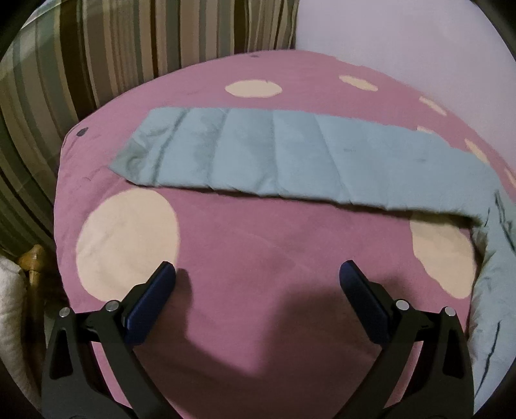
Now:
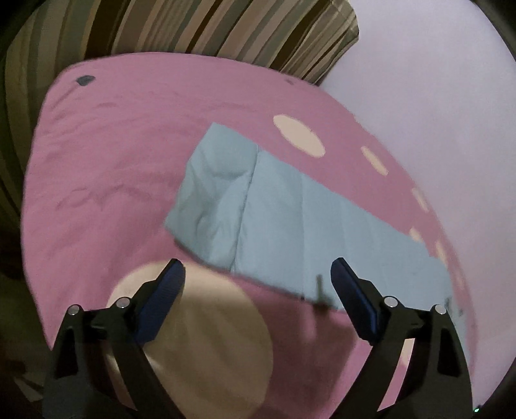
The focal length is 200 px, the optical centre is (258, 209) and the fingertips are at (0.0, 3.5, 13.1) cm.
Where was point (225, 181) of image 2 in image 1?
[155, 136]
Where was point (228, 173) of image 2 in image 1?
[157, 131]
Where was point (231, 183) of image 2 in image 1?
[160, 136]
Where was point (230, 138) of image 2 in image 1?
[162, 112]
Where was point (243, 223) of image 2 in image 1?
[164, 154]
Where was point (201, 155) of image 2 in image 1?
[139, 129]
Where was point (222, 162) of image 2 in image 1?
[154, 127]
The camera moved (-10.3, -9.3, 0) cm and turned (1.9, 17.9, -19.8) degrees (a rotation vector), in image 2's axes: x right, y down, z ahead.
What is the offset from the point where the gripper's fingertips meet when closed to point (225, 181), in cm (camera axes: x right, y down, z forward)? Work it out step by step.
In image 1: (155, 136)
Lens distortion: too large to triangulate
Estimated depth ≈ 14.5 cm
Right of the camera = (x − centre x) × depth / focal length = (225 − 258) × 14.5 / 200 = -2.4 cm
Down from the camera = (y − centre y) × depth / focal length = (181 − 209) × 14.5 / 200 = -2.0 cm
From the fingertips = (right, down, depth) − fingertips = (-2.4, -2.0, 14.5) − (0.0, 3.5, 13.1) = (-2.4, -5.5, 1.4) cm
Between the fingers? no
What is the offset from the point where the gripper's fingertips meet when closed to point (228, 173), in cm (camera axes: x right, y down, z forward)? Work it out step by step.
In image 1: (157, 131)
Lens distortion: too large to triangulate
Estimated depth ≈ 14.9 cm
Right of the camera = (x − centre x) × depth / focal length = (228 − 258) × 14.9 / 200 = -2.2 cm
Down from the camera = (y − centre y) × depth / focal length = (173 − 209) × 14.9 / 200 = -2.7 cm
From the fingertips = (right, down, depth) − fingertips = (-2.2, -2.7, 14.9) − (0.0, 3.5, 13.1) = (-2.2, -6.2, 1.8) cm
Between the fingers? no
